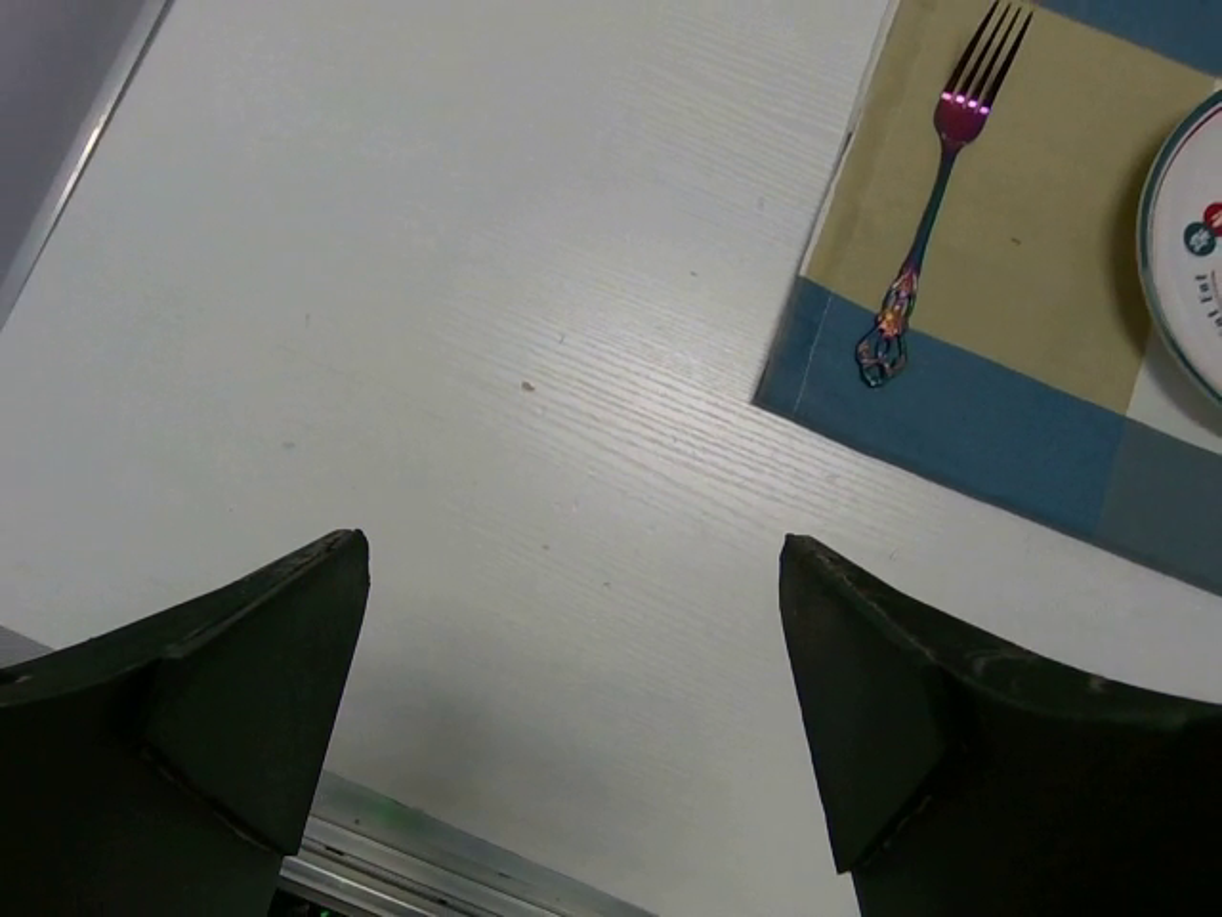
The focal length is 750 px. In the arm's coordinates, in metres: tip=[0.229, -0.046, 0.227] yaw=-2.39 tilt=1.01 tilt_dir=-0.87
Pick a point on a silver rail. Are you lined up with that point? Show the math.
Silver rail: at (440, 870)
Going straight down, the gripper lands at: (550, 557)
Gap right in the image ≈ -0.051 m
Gap up in the image ≈ -0.147 m
Image right, in the arm's axes = (cos(yaw), sin(yaw)) = (cos(-2.39), sin(-2.39)) = (-0.731, -0.683)
Image up, in the arm's axes = (-sin(yaw), cos(yaw)) = (0.683, -0.731)
Move = gap right × image right + gap up × image up = -0.051 × (-0.731, -0.683) + (-0.147) × (0.683, -0.731) = (-0.063, 0.142) m
Target = tip + move = (0.229, -0.046) + (-0.063, 0.142) = (0.166, 0.096) m
Length of the move = √((-0.063)² + 0.142²) = 0.155 m
Lined up (within 0.02 m)? 0.155 ≥ 0.02, so no
